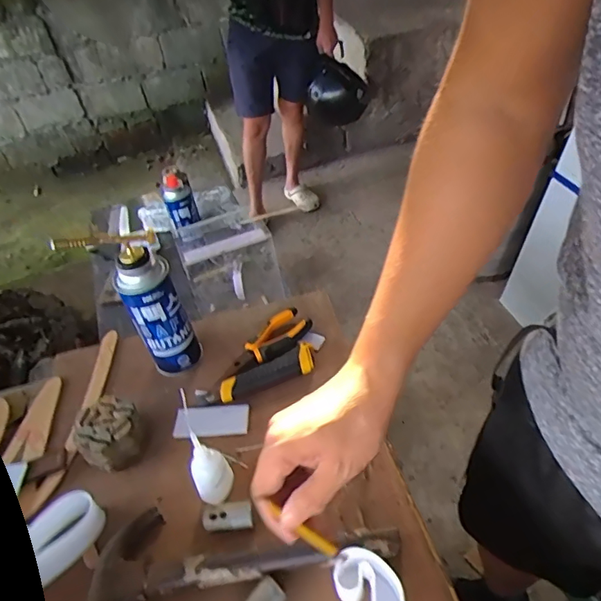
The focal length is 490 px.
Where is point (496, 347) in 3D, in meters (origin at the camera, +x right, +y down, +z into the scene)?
(0.607, 0.147, 1.522)

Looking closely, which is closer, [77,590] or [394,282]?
[394,282]

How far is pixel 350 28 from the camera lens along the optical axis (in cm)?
236.0

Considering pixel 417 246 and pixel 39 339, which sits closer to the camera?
pixel 417 246

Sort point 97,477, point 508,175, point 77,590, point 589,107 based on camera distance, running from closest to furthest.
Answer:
point 589,107
point 508,175
point 77,590
point 97,477

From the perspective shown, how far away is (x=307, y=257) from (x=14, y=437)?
1.582 m

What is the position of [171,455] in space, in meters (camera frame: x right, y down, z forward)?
(-0.155, 0.187, 0.589)

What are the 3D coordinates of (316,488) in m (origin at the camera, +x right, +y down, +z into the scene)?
(0.012, 0.140, 0.364)

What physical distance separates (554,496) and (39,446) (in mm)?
581

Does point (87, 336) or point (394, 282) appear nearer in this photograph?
point (394, 282)

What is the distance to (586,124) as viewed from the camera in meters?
0.232

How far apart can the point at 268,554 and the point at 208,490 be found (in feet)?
0.298

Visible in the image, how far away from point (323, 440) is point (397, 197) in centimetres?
203.2

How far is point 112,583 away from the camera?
1.534 ft

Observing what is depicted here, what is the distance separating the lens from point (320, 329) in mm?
694

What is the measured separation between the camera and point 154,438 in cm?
60.4

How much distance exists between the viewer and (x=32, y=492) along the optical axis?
0.560 m

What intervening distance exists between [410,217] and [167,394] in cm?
42.5

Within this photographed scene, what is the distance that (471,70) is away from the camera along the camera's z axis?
1.084 feet

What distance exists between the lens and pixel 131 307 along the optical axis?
59.0 centimetres

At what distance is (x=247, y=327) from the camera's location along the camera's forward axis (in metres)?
0.724

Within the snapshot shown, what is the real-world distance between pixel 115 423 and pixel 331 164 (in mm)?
2205

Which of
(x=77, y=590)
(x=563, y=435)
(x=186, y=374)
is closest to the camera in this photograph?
(x=563, y=435)
